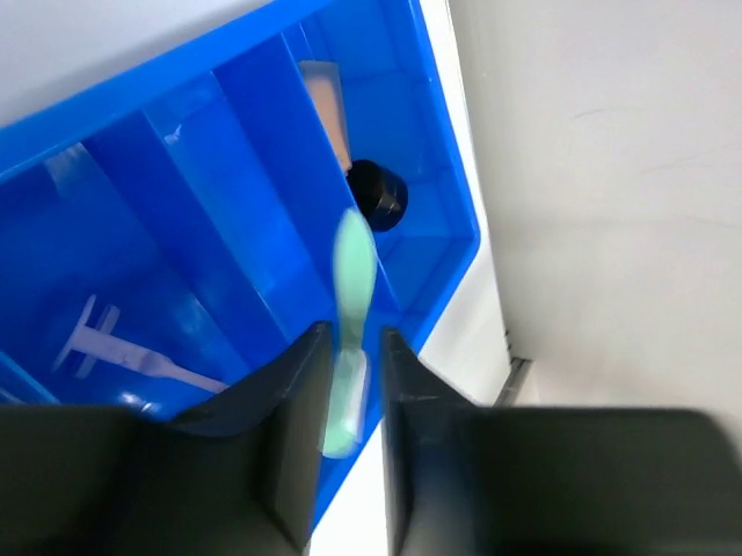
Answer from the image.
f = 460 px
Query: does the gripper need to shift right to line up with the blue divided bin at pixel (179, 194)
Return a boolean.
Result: False
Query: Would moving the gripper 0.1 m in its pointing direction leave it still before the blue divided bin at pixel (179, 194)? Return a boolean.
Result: False
